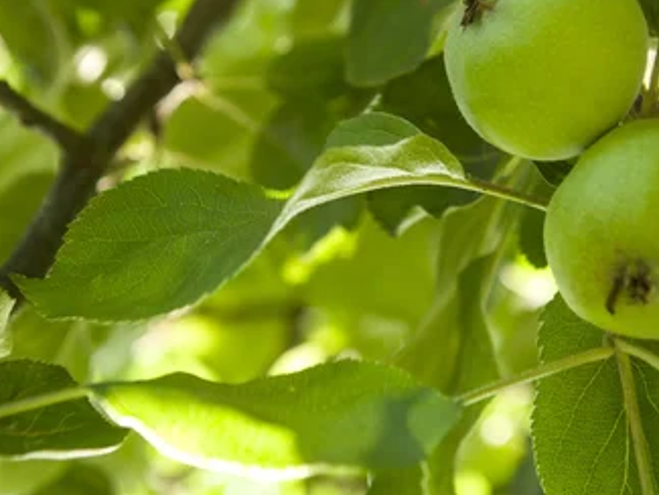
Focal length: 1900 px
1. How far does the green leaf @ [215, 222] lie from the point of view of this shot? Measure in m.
0.422 meters
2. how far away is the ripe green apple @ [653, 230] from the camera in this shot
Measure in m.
0.372 meters
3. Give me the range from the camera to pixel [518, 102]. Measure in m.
0.391 meters
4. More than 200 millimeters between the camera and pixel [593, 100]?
yes
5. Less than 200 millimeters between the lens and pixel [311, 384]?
no
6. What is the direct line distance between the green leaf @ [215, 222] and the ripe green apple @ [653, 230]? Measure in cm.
10.3 centimeters
